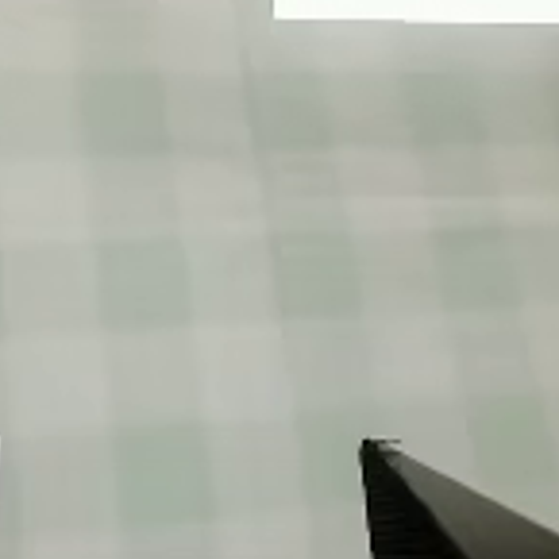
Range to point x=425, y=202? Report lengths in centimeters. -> approximately 44.3 cm
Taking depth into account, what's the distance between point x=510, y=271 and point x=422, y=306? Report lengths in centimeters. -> approximately 5.0 cm
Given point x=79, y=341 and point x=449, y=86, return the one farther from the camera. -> point x=449, y=86
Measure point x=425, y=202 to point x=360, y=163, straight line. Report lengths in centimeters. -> approximately 3.6 cm
